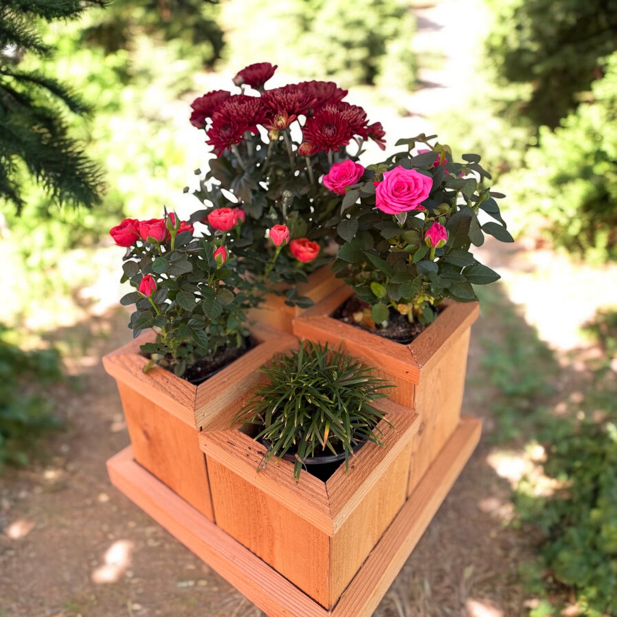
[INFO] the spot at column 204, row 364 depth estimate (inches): 38.1
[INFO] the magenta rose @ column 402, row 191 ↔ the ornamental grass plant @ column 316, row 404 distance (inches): 9.6
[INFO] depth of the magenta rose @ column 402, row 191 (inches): 31.6
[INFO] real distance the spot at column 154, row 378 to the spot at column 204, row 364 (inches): 2.7
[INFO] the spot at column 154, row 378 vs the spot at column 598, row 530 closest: spot at column 154, row 378
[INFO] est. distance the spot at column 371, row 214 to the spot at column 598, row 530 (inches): 23.9
